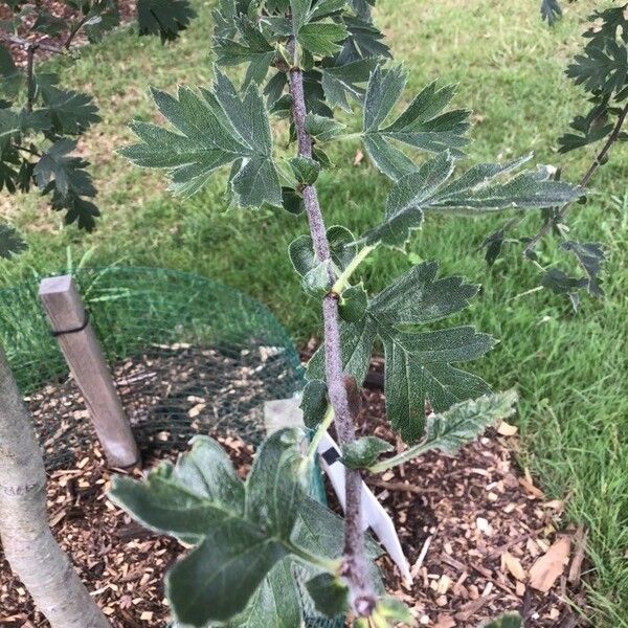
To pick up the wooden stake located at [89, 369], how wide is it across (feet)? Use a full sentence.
The span of the wooden stake located at [89, 369] from edge to edge is 0.2 feet.
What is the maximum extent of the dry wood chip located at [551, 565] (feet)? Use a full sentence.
The longest measurement of the dry wood chip located at [551, 565] is around 0.3 feet.
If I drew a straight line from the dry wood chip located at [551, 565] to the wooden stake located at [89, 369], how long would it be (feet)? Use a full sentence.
The actual distance between the dry wood chip located at [551, 565] and the wooden stake located at [89, 369] is close to 2.6 feet.
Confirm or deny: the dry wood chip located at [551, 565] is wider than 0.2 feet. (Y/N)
N
